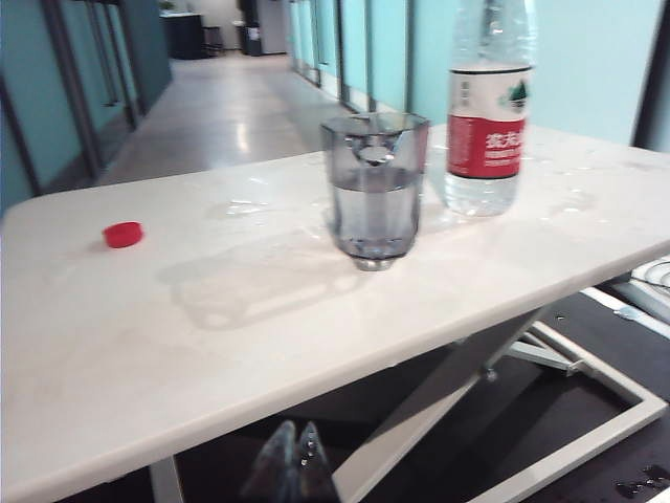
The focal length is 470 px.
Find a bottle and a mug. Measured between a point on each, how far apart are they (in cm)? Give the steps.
Bottle: pixel (486, 137), depth ~ 40.9 cm
Mug: pixel (373, 189), depth ~ 34.3 cm
Offset in the image plane ~ 11.4 cm
Depth offset = 40.9 - 34.3 = 6.6 cm
Total distance = sqrt(offset in the image plane**2 + depth offset**2) = sqrt(11.4**2 + 6.6**2) = 13.2 cm
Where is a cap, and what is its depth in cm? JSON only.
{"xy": [121, 233], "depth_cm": 42.9}
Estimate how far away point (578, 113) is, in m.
1.697
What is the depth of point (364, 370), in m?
0.278
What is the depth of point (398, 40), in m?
3.368
